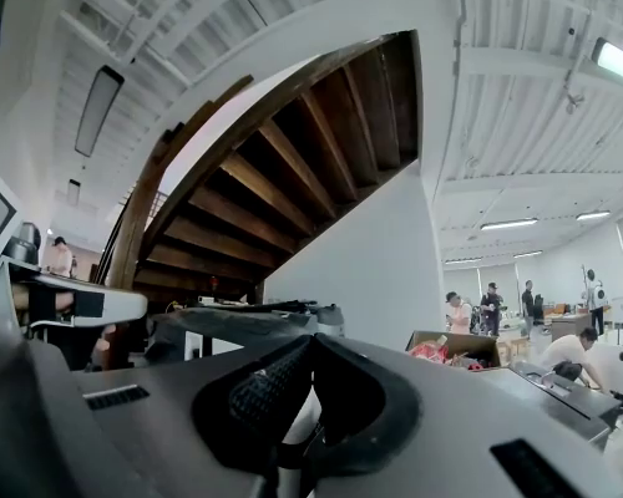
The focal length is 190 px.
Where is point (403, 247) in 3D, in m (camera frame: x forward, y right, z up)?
(1.732, 0.893, 0.013)

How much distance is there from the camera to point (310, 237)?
2047 millimetres

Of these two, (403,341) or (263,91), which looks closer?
(263,91)

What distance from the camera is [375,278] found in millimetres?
1764

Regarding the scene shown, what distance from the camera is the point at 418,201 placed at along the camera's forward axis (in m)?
1.763

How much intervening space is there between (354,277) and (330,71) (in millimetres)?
1662

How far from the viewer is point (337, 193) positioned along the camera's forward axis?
180.7cm

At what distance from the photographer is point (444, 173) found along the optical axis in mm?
1838

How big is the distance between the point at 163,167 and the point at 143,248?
2.063ft

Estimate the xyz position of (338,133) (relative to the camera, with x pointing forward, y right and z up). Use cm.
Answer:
(126.8, 20.3, 86.7)

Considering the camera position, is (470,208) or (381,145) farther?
(470,208)

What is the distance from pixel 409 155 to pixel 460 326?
8.944 feet

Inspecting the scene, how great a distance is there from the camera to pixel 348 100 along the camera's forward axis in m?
0.997

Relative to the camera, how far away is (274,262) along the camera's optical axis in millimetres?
2158

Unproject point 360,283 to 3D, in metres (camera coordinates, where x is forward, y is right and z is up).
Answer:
(1.805, 0.482, -0.339)

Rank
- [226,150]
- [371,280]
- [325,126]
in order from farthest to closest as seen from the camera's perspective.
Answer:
1. [371,280]
2. [325,126]
3. [226,150]

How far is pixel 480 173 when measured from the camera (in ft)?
6.474

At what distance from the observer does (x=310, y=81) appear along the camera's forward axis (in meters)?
0.779

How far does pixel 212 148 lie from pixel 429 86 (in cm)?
150.1

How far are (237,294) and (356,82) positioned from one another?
8.221 feet

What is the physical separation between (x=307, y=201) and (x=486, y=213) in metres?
3.487

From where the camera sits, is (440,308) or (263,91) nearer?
(263,91)

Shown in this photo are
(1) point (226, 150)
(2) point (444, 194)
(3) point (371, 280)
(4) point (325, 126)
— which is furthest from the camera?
(2) point (444, 194)
